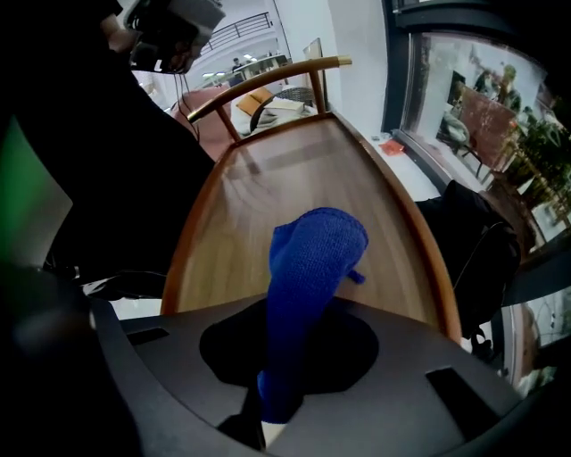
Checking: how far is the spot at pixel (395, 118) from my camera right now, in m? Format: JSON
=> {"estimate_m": 0.505}
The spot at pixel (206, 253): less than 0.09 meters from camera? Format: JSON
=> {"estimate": false}
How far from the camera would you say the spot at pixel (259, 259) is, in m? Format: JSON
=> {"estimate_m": 0.141}
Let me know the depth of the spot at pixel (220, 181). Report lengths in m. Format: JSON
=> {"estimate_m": 0.251}
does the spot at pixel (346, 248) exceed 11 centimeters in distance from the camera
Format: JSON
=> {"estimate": false}
